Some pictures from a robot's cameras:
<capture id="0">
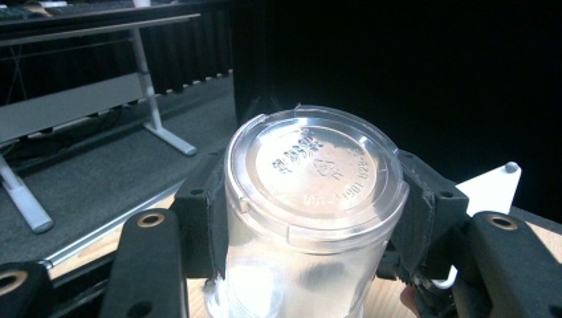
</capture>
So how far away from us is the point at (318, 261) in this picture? 7.3 centimeters.
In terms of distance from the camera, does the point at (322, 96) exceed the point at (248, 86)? Nope.
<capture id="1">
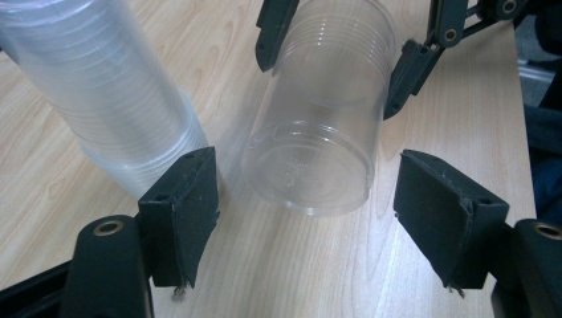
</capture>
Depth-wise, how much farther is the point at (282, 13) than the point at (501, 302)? 6.7 centimeters.
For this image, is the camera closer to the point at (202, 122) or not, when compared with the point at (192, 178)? Nope.
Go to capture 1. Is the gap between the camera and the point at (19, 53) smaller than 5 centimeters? Nope.
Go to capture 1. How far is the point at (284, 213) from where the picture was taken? 24.3 centimeters.
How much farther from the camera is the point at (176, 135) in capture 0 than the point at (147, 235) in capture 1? 171.5 centimeters.
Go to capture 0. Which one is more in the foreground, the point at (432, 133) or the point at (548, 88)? The point at (548, 88).
